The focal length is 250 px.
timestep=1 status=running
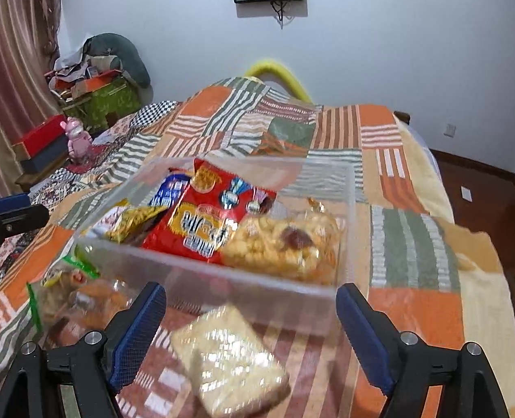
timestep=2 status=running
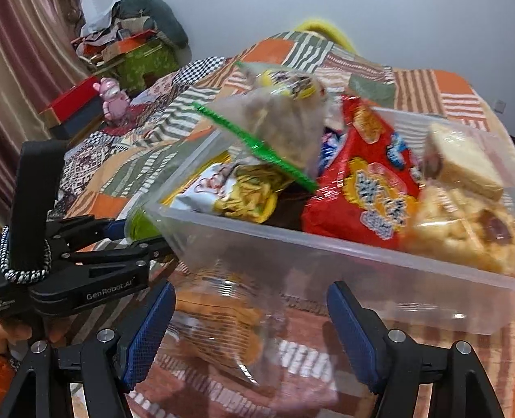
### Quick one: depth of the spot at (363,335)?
7.3cm

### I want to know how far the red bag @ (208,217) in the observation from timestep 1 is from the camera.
21.2cm

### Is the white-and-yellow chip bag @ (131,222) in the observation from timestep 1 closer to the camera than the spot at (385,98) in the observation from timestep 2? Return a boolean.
true

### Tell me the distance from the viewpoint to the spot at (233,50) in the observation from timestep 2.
140.4cm

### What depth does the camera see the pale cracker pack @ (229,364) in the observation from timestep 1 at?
13.5cm

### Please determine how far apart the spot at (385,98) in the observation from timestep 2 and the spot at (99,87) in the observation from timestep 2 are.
103.3cm

